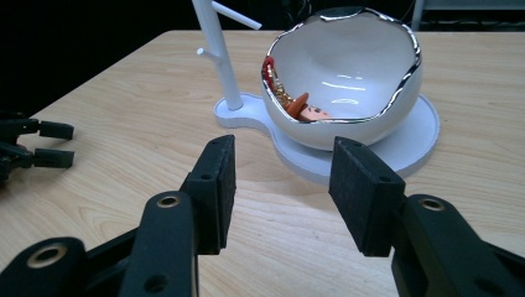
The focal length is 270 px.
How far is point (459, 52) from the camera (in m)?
0.35
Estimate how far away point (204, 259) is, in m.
0.22
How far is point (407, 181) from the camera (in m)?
0.23
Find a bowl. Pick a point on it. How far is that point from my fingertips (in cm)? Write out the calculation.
Where the fingertips would meet: at (283, 169), depth ≈ 11.2 cm
Bowl: at (342, 72), depth ≈ 28.3 cm
Forward = object depth - fingertip depth = 28.3 - 11.2 = 17.1 cm
Right of the fingertips ≈ 7.6 cm
Down from the fingertips ≈ -8.9 cm
Distance = sqrt(forward^2 + right^2 + down^2) = sqrt(17.1^2 + 7.6^2 + (-8.9)^2) = 20.7 cm
